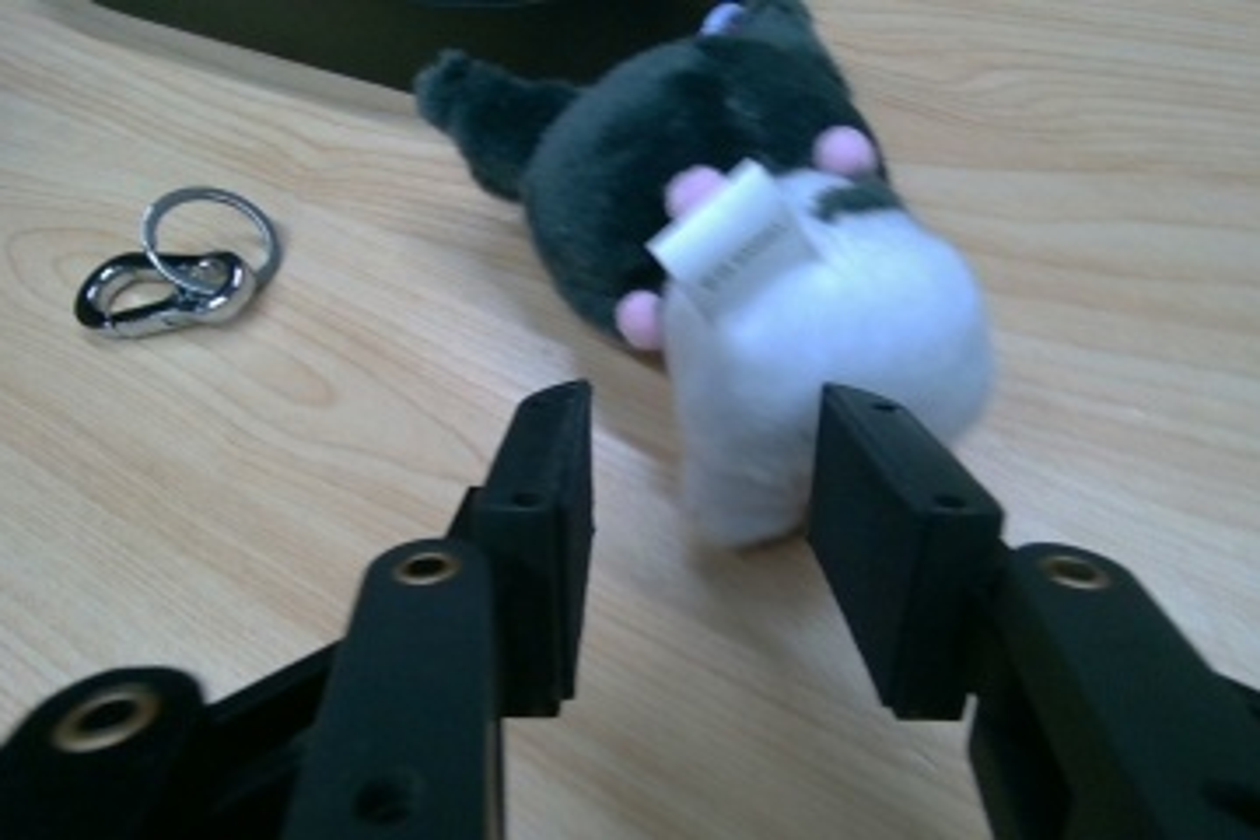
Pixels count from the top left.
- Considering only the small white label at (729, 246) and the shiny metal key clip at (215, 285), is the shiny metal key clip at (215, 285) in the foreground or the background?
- The background
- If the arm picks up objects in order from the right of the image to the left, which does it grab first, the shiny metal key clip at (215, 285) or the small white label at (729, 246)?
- The small white label
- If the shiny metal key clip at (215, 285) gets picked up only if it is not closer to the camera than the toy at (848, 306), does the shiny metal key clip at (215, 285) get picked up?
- Yes
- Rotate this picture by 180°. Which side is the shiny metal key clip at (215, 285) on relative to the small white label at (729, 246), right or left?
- Right
